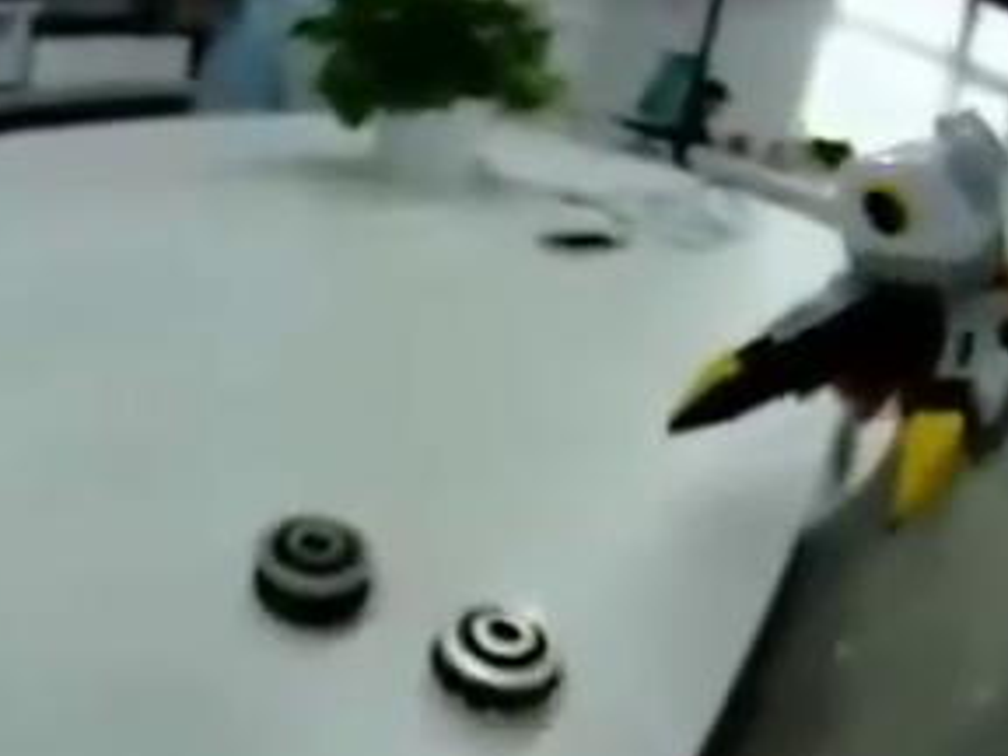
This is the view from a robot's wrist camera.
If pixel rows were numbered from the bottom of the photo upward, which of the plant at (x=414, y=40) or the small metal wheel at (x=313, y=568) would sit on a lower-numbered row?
The small metal wheel
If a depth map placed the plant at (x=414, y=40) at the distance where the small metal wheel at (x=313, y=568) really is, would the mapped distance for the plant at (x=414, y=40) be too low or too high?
Too low
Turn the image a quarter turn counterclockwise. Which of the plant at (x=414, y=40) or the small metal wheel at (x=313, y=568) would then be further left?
The plant
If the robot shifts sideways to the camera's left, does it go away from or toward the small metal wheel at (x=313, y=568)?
Toward
